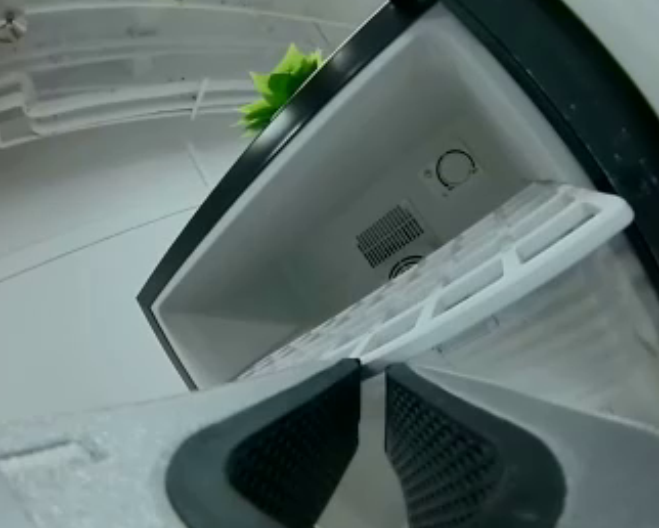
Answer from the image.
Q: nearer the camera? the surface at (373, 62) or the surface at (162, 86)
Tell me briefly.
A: The surface at (373, 62), it seems.
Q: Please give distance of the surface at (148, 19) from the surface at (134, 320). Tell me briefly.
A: 2.19 meters or so.
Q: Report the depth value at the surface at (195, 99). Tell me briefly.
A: Estimated at 1.98 meters.
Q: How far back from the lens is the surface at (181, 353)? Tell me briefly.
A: Roughly 0.32 meters from the viewpoint.
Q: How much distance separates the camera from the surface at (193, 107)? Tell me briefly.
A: It's about 2.01 meters away.
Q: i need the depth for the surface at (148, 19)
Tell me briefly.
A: That's 1.84 meters.
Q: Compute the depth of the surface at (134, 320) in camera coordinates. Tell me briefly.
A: Roughly 1.79 meters from the viewpoint.
